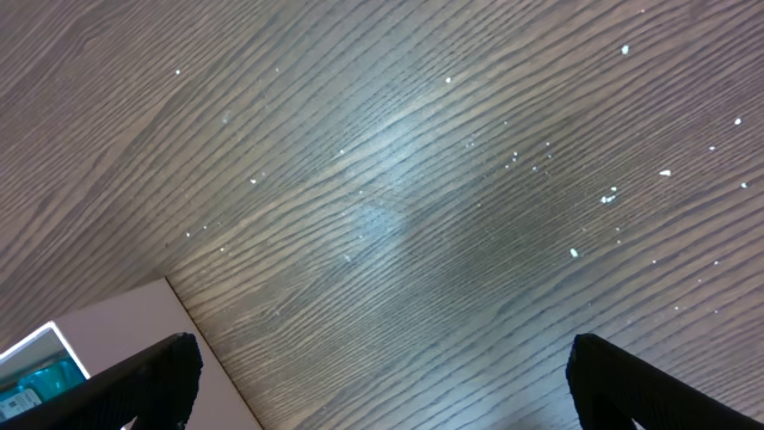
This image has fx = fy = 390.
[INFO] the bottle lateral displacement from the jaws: Left 28.4 cm
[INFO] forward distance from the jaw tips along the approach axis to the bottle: 16.6 cm
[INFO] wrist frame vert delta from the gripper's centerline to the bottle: Down 19.7 cm
